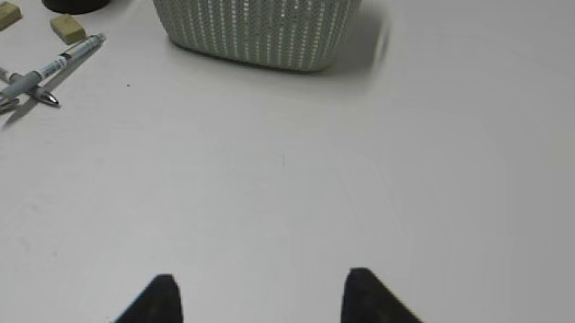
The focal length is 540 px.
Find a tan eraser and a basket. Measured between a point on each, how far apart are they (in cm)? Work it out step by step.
Tan eraser: pixel (64, 24), depth ≈ 54.4 cm
Basket: pixel (273, 11), depth ≈ 47.1 cm
Difference in the image plane ≈ 21.0 cm
Depth difference = 54.4 - 47.1 = 7.3 cm
Total distance = √(difference in the image plane² + depth difference²) = √(21.0² + 7.3²) = 22.2 cm
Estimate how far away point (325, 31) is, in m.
0.48
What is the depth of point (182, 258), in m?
0.39
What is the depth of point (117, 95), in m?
0.50
